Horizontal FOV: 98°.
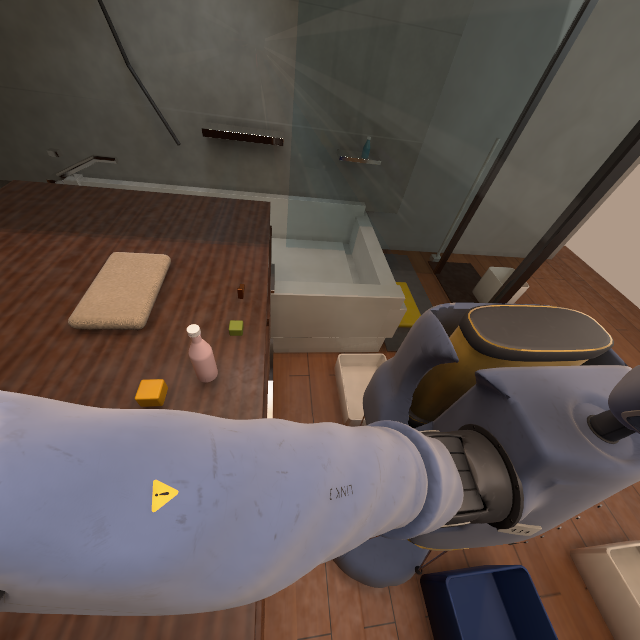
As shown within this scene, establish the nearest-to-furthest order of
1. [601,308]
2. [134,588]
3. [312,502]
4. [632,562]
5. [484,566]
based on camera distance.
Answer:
[134,588] → [312,502] → [484,566] → [632,562] → [601,308]

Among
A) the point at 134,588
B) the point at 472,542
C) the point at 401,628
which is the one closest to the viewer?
the point at 134,588

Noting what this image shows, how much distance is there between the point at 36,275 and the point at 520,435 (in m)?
1.504

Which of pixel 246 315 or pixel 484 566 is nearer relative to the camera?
pixel 246 315

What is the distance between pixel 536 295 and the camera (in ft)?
9.601

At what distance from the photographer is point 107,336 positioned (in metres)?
0.886

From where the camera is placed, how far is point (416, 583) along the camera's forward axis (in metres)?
1.274

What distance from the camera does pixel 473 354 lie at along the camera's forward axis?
50.8 centimetres

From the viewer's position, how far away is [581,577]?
1.371 m

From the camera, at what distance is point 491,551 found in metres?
1.393

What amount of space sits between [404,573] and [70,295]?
1682 millimetres

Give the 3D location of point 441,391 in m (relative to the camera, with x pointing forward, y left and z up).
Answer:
(0.610, -0.268, -0.158)

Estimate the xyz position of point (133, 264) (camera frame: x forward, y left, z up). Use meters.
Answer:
(1.048, 0.707, 0.210)

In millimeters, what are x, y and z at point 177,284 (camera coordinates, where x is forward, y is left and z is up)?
(1079, 556, 139)

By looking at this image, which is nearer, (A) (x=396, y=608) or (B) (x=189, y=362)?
(B) (x=189, y=362)

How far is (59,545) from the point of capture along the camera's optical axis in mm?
86

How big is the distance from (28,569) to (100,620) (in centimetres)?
70.2

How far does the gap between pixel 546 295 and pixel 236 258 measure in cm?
327.7

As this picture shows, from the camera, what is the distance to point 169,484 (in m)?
0.117

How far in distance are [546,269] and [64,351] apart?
433.2cm

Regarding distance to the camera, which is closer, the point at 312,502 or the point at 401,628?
the point at 312,502

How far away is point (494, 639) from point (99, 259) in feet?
7.522

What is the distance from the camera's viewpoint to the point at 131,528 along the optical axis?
0.329ft
